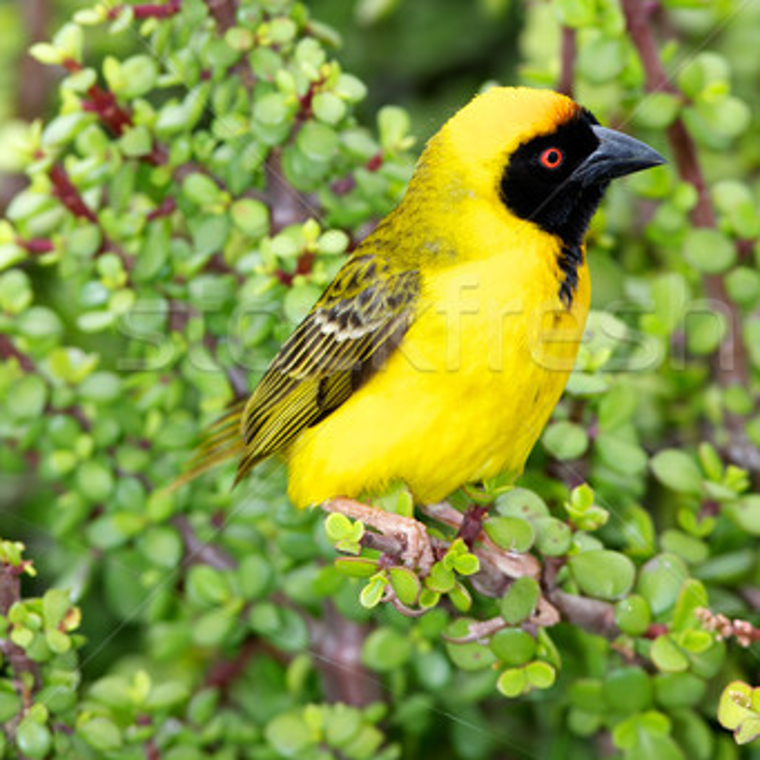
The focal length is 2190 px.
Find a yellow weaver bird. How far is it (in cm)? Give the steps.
Pixel: (442, 313)
Endpoints: (299, 504), (593, 121)
Apparent span = √((593 - 299)² + (504 - 121)²) = 483 px
True span ≈ 11.1 cm
Depth = focal length · true span / apparent span = 2190 · 11.1 / 483 = 50.3 cm
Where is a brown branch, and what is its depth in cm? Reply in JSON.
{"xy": [676, 130], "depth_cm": 51.9}
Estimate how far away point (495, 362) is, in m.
0.478
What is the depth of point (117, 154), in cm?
48.0
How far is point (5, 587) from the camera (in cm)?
44.2
